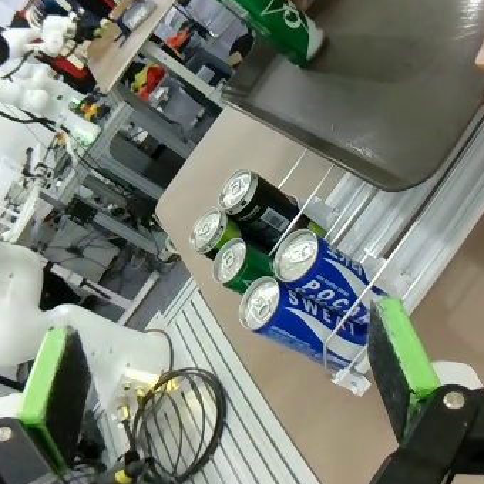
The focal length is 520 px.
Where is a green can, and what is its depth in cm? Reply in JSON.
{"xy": [241, 262], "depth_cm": 50.9}
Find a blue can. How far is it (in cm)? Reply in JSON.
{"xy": [313, 269], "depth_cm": 43.5}
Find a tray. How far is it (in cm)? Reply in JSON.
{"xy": [393, 90], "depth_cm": 47.6}
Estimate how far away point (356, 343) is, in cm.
48.1
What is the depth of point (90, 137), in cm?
242.5
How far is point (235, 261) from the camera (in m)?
0.518
